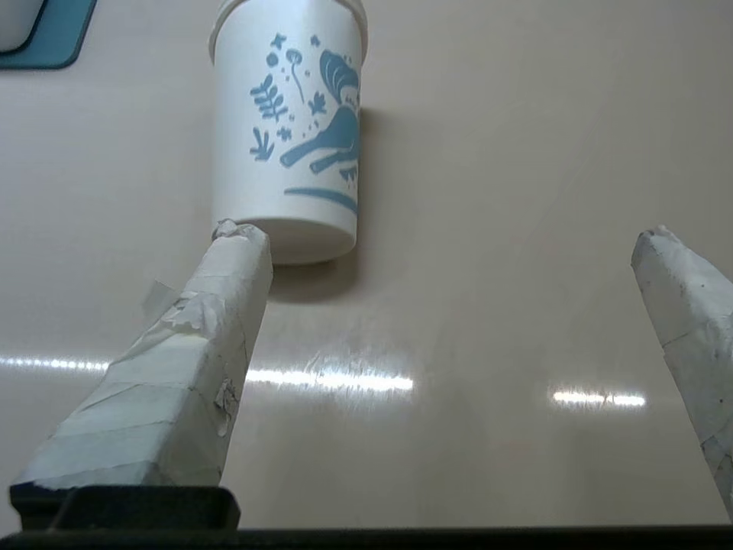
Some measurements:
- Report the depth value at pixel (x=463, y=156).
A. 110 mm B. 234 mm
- B
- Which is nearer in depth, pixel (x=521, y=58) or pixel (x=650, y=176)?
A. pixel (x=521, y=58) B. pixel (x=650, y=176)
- B
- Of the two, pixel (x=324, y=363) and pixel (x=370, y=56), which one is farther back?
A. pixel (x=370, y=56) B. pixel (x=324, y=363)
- A
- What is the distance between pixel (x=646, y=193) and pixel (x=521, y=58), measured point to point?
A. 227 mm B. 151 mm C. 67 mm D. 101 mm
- D
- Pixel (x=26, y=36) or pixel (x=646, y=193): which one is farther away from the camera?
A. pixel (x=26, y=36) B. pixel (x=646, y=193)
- A
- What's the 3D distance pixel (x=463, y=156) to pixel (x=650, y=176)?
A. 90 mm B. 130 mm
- A
